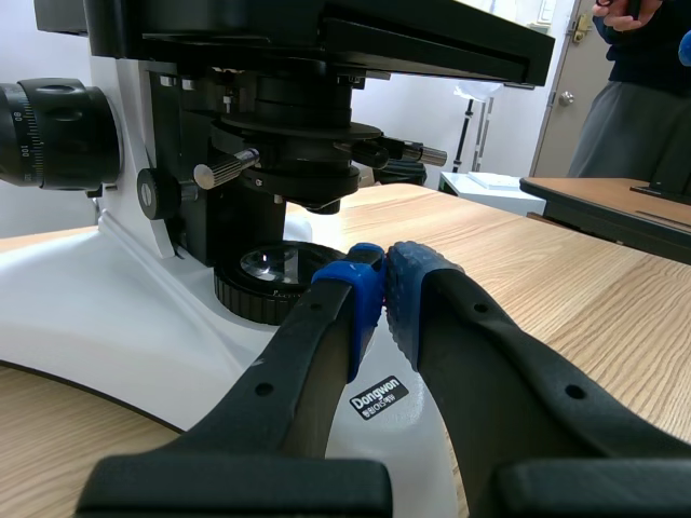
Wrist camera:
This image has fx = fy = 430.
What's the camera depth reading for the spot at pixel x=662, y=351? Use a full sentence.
The camera depth at the spot at pixel x=662, y=351 is 12.6 inches.
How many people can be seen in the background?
Just one, partly visible
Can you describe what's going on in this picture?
A robot gripper with blue fingertips reaches over the white base of a black-and-white microscope on a wood-grain table. In the background, a person stands near a door, with only a hand and part of the body in view. Another table and a white surface are also visible behind the microscope.
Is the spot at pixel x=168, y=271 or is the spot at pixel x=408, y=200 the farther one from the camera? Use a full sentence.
Of the spot at pixel x=168, y=271 and the spot at pixel x=408, y=200, the one farther from the camera is the spot at pixel x=408, y=200.
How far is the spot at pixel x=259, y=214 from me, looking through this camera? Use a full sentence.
In this image, the depth of the spot at pixel x=259, y=214 is roughly 8.2 inches.
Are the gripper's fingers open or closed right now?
The gripper is closed, with its blue fingertips touching.
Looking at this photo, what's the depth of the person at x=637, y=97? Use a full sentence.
The camera depth at the person at x=637, y=97 is 37.8 inches.
